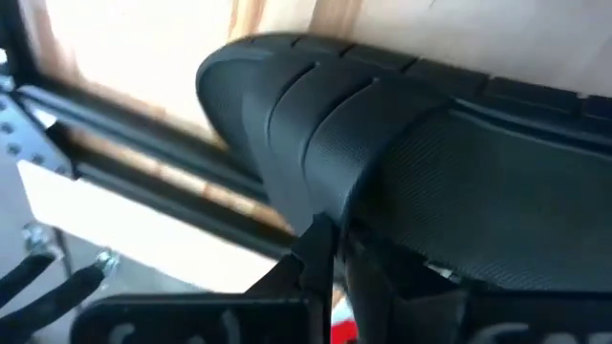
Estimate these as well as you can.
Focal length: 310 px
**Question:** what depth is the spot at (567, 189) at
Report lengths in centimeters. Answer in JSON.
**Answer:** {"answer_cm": 12.0}

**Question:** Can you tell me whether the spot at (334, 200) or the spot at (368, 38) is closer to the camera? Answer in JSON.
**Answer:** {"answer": "spot at (334, 200)"}

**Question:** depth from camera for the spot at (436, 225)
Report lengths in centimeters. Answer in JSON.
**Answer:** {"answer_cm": 13.2}

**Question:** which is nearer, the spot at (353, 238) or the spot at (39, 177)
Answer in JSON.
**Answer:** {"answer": "spot at (353, 238)"}

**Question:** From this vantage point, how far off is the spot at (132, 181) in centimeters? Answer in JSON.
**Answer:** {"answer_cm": 24.8}

